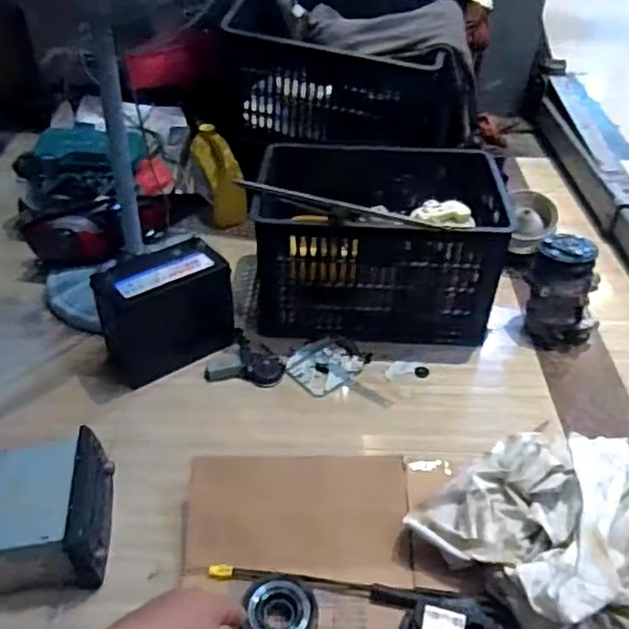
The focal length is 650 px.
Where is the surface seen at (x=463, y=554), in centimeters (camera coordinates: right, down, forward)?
(20.8, 33.5, 91.0)

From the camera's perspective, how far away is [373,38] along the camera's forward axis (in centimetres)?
154.1

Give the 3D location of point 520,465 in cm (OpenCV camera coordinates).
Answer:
(31.1, 22.8, 98.4)

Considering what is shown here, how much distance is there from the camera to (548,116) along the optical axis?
7.046ft

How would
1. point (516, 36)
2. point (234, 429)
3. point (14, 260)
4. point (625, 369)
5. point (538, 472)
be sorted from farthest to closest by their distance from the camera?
1. point (516, 36)
2. point (14, 260)
3. point (625, 369)
4. point (234, 429)
5. point (538, 472)

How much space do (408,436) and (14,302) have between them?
92.5cm

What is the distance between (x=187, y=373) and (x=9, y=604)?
20.21 inches

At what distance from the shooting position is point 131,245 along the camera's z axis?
1.54 m

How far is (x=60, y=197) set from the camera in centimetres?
162.4

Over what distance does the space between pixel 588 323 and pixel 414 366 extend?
0.40 metres

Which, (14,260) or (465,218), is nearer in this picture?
(465,218)

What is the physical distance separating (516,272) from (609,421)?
44.1cm

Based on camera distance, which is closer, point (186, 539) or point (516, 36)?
point (186, 539)

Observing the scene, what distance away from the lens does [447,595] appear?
90.7 cm

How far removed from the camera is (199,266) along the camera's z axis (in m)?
1.26

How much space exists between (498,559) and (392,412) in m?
0.37

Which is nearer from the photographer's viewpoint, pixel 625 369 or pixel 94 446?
pixel 94 446

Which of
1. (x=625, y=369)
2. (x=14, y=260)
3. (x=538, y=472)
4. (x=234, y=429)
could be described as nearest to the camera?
(x=538, y=472)

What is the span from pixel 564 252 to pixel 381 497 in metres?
0.65

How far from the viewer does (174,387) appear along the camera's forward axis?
125.6 cm

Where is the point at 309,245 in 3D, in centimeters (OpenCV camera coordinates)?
(-0.9, -13.4, 126.5)

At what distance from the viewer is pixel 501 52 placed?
2147mm

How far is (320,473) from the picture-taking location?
3.405 ft
